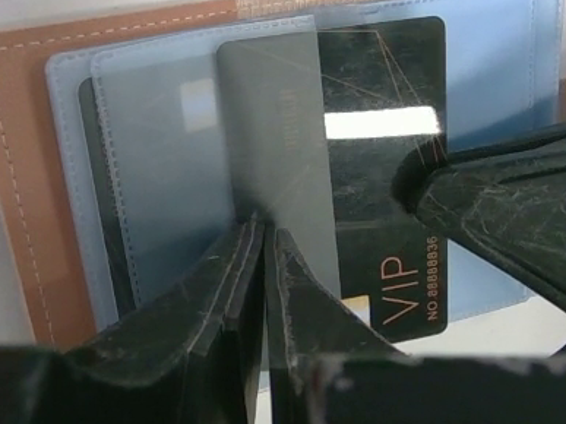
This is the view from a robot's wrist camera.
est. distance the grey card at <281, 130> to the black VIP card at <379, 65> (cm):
3
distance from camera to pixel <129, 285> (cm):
14
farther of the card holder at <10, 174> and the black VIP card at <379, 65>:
black VIP card
